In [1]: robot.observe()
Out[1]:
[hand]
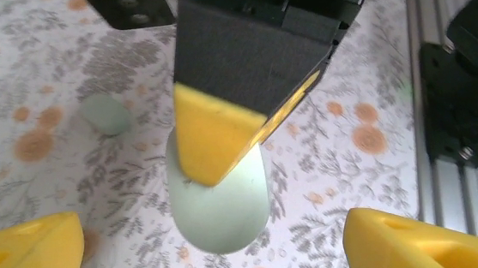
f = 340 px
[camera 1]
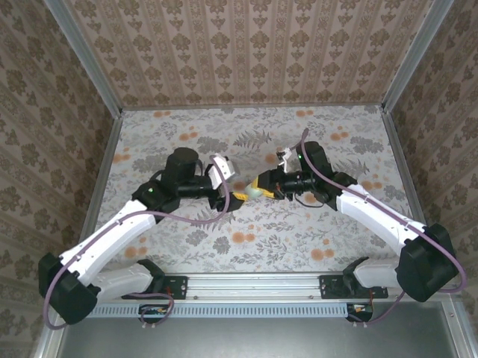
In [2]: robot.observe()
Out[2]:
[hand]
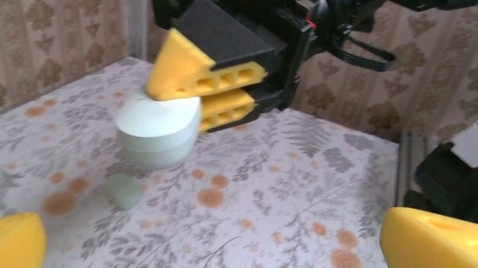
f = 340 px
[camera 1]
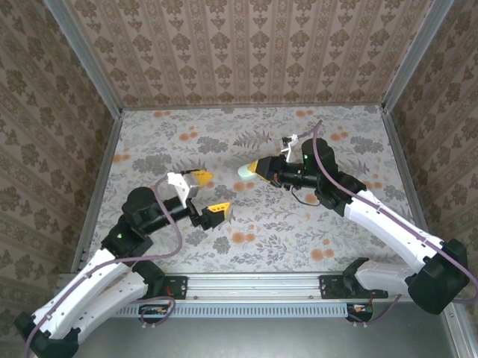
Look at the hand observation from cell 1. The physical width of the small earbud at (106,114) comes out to 4.4 cm.
